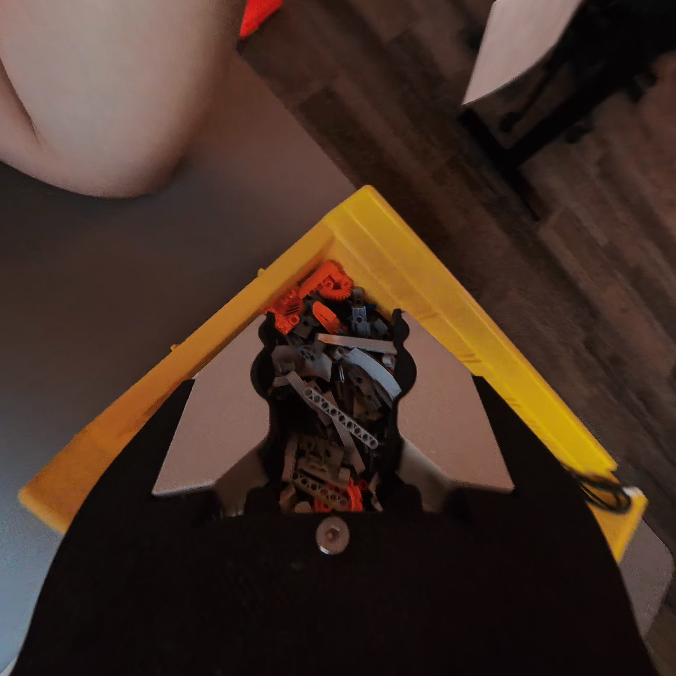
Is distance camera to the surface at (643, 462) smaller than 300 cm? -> yes
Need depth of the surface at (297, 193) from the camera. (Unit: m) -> 0.259
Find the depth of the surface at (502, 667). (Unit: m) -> 0.037
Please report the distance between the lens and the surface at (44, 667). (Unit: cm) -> 4.0
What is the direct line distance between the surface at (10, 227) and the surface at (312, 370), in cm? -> 23.7
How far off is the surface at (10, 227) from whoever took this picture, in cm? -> 20.2
